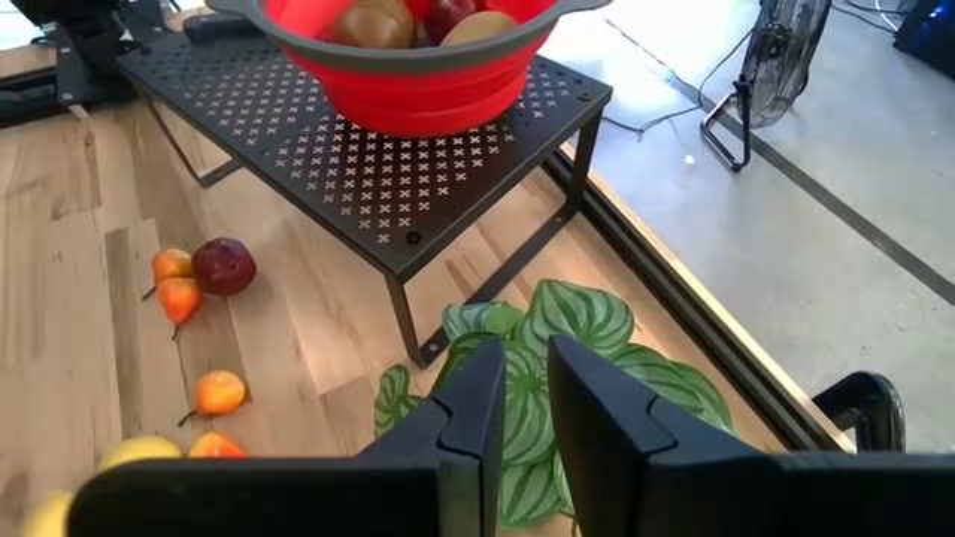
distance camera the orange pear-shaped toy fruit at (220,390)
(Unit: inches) ~13.3 in
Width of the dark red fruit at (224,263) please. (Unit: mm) ~45 mm
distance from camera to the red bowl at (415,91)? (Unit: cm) ~25.5 cm
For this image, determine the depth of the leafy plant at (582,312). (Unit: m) ~0.239 m
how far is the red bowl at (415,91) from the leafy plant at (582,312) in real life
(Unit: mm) ~144 mm
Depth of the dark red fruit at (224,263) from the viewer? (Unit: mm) ~382 mm
